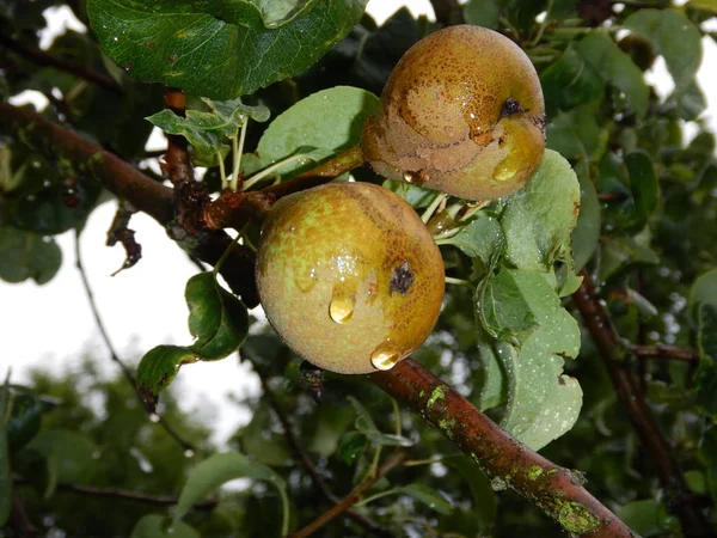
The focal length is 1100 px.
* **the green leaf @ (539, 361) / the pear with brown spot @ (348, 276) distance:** 75 mm
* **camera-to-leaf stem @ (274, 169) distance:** 309 mm
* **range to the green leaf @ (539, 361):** 307 mm
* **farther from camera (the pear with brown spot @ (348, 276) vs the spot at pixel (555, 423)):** the spot at pixel (555, 423)
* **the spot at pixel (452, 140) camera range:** 272 mm
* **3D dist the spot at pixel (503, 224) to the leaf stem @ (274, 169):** 66 mm
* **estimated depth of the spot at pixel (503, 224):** 297 mm
